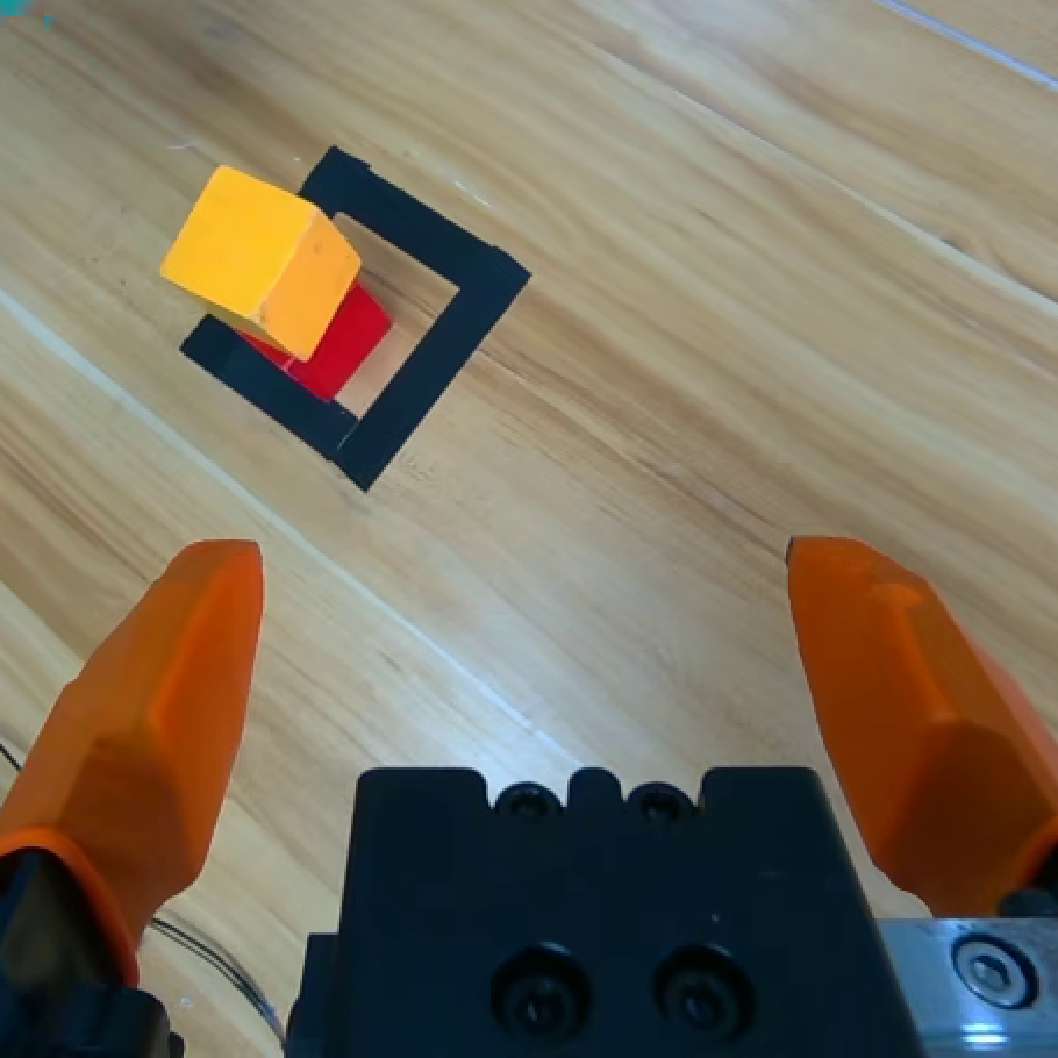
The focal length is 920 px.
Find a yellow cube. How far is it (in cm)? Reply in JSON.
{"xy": [261, 254], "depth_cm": 27.3}
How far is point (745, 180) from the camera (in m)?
0.33
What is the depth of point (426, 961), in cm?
6.8
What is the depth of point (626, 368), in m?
0.33
